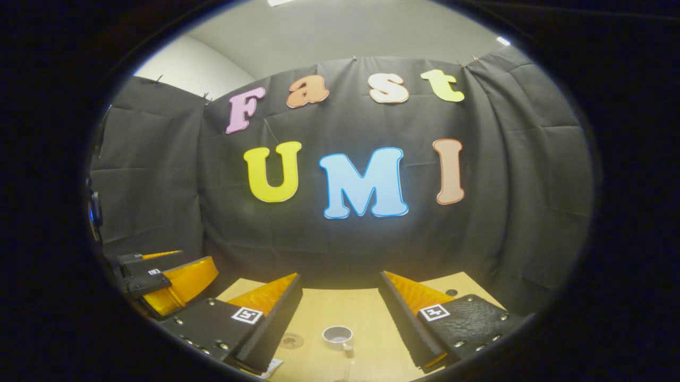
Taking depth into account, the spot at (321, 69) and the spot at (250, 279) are 1.460 metres apart.
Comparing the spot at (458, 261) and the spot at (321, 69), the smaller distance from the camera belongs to the spot at (458, 261).
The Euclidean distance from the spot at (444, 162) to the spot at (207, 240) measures 1.349 metres.
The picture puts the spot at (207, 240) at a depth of 0.780 metres.
